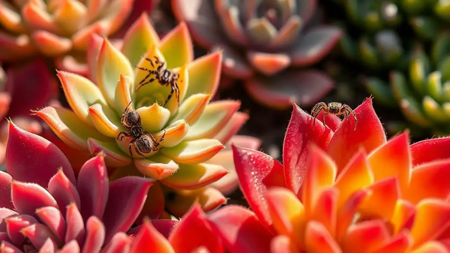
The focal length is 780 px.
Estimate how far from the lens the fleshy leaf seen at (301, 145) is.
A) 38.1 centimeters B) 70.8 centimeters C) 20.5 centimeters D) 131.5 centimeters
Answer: C
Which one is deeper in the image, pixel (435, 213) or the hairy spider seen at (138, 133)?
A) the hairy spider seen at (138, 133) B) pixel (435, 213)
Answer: A
